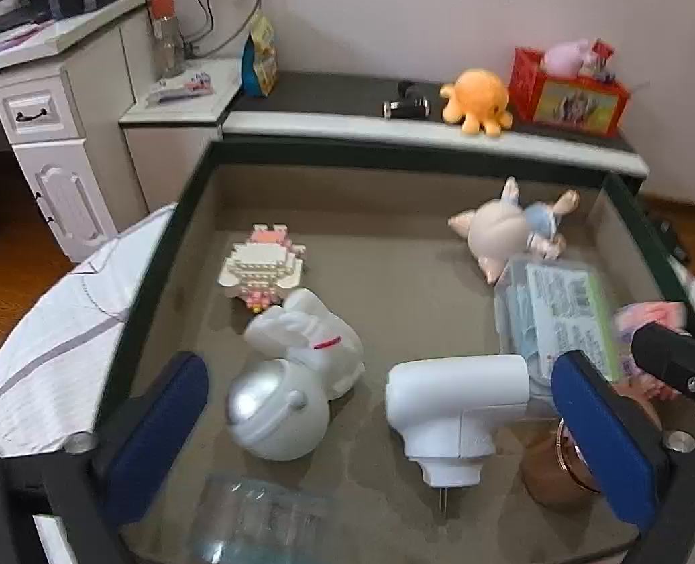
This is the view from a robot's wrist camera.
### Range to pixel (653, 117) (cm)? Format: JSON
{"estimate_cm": 112.5}

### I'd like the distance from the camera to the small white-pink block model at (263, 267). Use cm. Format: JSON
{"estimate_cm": 21.1}

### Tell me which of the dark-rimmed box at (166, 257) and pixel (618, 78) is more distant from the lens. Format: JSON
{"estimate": "pixel (618, 78)"}

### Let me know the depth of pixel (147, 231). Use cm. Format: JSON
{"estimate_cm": 26.9}

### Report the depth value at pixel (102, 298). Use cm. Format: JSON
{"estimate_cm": 22.8}

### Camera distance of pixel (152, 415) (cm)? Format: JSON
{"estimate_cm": 8.3}

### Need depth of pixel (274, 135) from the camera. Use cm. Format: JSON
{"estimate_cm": 94.5}

